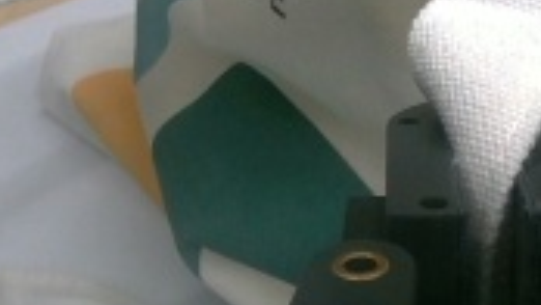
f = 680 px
Prompt: Tell me which of pixel (502, 210) and pixel (48, 203) sits nearer to the lens.
Response: Pixel (502, 210).

Prompt: Is pixel (7, 150) in excess of 20 centimetres from the lens?
Response: Yes.

Prompt: In the actual world, pixel (502, 210) is how far from pixel (7, 150)?
Response: 32.1 centimetres.

